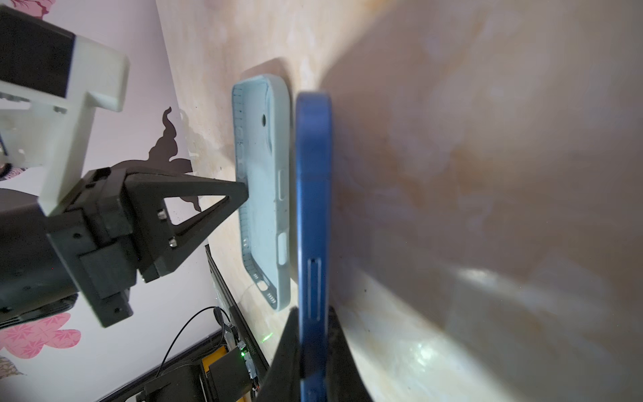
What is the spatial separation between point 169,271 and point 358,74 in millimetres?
168

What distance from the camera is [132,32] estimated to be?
0.418 metres

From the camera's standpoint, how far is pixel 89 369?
0.527 meters

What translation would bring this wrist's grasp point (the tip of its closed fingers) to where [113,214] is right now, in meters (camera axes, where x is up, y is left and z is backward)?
(0.039, 0.101, -0.022)

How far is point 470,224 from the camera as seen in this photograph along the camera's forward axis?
0.067 m

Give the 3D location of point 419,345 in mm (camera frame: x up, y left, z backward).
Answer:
(-60, -45, -93)

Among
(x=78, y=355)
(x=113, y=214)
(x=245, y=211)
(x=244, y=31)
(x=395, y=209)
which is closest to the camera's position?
(x=395, y=209)

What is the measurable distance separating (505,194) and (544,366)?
45mm

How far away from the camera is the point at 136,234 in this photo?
5.62 inches

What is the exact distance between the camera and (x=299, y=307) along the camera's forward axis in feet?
0.215

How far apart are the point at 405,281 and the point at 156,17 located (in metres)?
0.588

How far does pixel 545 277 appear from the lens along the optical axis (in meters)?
0.056

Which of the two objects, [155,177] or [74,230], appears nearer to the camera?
[74,230]

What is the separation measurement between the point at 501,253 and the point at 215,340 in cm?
81.3

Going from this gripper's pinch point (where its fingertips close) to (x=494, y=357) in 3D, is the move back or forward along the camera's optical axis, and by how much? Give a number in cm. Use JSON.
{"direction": "back", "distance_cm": 2.4}

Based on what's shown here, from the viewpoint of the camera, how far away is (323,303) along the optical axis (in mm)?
64

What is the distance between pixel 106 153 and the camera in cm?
44.2

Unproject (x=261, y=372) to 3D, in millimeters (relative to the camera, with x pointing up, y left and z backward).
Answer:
(-250, 75, -332)

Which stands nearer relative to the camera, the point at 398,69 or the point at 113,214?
the point at 398,69

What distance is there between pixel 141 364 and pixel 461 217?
0.839 metres

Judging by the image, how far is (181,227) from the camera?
17.8 cm

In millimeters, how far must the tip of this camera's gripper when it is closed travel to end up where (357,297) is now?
36

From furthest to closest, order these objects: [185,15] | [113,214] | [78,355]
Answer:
[78,355] → [185,15] → [113,214]

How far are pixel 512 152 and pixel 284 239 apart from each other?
11.6 cm

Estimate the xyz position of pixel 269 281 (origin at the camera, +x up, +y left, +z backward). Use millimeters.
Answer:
(-71, 35, -188)

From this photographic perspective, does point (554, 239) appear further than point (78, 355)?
No

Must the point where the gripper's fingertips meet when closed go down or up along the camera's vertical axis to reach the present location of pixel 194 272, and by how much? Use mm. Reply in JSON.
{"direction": "down", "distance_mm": 162}
